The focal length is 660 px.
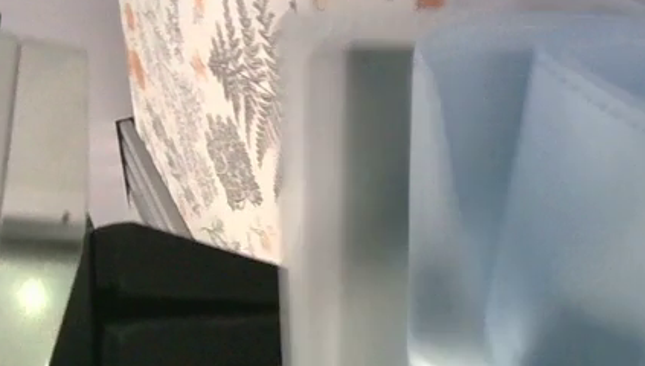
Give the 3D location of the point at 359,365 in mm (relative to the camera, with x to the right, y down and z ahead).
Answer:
(7, 34, 122)

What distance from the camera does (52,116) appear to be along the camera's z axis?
90mm

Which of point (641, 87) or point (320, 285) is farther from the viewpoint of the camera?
point (320, 285)

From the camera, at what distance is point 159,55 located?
16.30 inches

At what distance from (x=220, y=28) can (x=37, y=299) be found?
0.225m

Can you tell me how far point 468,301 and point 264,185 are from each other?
0.662 ft

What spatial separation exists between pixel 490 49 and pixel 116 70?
51.5 cm

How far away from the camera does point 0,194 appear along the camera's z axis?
0.080 metres

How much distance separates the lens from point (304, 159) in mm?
114

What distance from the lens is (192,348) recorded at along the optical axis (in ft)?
0.443

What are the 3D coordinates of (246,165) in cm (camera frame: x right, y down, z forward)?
(-3.5, -0.8, 31.3)

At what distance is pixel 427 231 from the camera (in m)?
0.102

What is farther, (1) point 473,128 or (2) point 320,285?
(2) point 320,285

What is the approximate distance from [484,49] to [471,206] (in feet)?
0.079

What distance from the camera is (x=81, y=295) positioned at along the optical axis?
138 millimetres

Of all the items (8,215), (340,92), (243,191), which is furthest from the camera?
(243,191)

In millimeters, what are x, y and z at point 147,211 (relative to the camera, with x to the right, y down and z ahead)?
(-152, 25, 589)

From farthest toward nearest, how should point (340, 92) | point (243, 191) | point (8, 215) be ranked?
point (243, 191) → point (340, 92) → point (8, 215)

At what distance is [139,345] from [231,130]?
198mm

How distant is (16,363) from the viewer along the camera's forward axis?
9.3 cm

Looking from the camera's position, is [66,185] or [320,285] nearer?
[66,185]

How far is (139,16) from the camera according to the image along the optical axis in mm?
430

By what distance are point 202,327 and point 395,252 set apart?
0.165 feet
